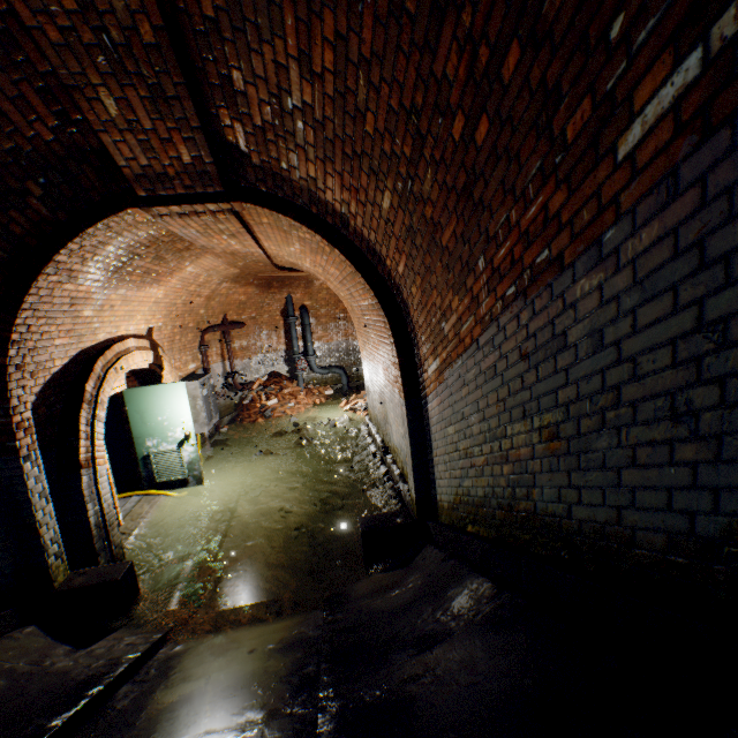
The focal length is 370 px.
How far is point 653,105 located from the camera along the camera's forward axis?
3.95ft

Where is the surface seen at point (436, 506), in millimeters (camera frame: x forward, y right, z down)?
(4520, 826, 1688)

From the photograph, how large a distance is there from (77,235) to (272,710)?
4299 millimetres

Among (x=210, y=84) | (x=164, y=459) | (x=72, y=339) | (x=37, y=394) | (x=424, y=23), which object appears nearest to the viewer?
(x=424, y=23)

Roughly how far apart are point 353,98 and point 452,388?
239 centimetres

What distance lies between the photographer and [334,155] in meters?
3.12

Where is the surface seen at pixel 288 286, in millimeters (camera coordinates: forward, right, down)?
(12266, -2664, -2741)

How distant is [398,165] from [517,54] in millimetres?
1216

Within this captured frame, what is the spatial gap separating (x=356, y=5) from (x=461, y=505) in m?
3.86

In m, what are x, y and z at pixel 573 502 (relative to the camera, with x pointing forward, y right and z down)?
(1.93, 1.07, 0.70)

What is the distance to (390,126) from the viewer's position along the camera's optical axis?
8.48ft

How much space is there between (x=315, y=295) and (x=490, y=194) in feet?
37.3

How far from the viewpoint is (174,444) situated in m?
7.12

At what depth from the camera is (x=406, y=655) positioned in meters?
2.35

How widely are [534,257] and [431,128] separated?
1.14m

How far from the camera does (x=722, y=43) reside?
1.00m

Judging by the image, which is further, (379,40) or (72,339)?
(72,339)

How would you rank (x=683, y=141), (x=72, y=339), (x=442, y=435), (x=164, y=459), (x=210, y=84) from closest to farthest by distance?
1. (x=683, y=141)
2. (x=210, y=84)
3. (x=442, y=435)
4. (x=72, y=339)
5. (x=164, y=459)

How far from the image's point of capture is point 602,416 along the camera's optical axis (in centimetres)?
164

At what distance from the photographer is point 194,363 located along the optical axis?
392 inches

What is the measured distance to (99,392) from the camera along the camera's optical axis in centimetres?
516

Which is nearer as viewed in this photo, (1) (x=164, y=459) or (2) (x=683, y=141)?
(2) (x=683, y=141)

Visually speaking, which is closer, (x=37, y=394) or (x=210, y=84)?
(x=210, y=84)
